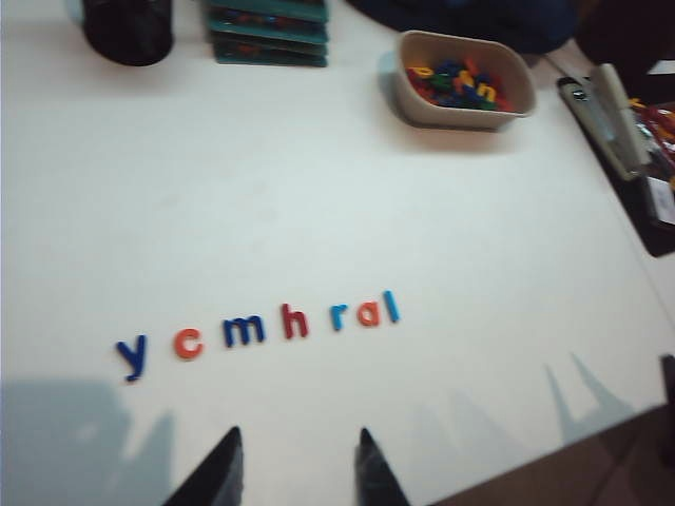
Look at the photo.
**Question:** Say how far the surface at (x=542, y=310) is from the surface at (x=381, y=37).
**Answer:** 392 millimetres

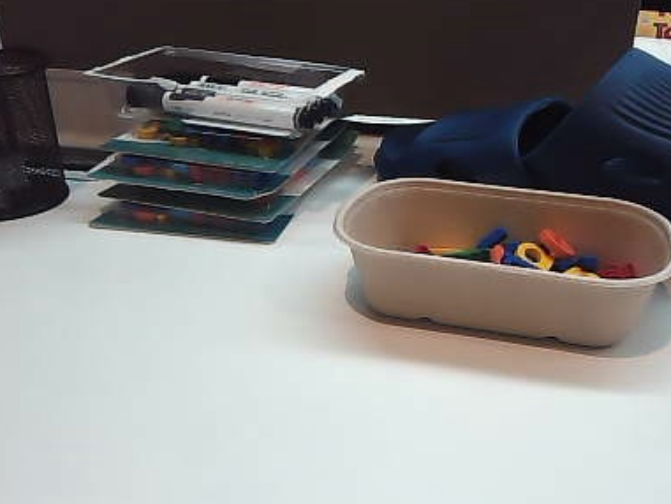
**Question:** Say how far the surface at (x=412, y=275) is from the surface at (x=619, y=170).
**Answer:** 162 millimetres

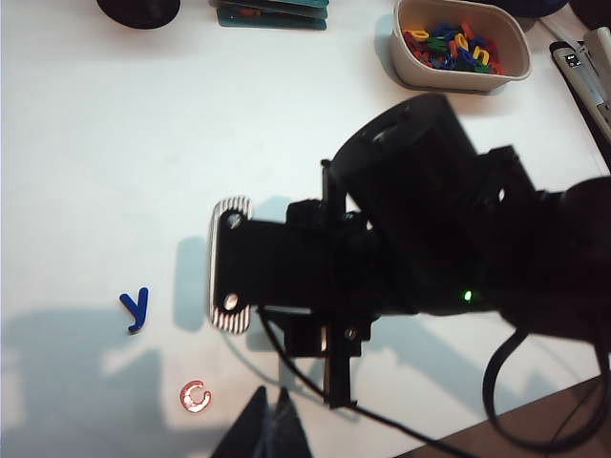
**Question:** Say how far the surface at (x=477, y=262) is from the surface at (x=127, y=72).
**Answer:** 396 millimetres

